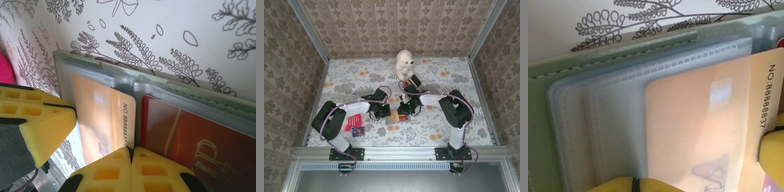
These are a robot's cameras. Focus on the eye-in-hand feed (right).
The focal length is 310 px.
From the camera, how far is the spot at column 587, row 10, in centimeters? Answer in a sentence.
In camera coordinates, the spot at column 587, row 10 has a depth of 7.5 cm.

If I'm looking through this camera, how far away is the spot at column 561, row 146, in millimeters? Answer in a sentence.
The estimated depth of the spot at column 561, row 146 from the camera is 83 mm.

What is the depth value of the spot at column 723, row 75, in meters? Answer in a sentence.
The distance from the camera to the spot at column 723, row 75 is 0.097 m.

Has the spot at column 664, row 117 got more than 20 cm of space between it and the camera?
no

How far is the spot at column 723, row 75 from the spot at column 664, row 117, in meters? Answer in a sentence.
The distance from the spot at column 723, row 75 to the spot at column 664, row 117 is 0.023 m.

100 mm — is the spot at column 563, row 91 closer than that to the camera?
yes

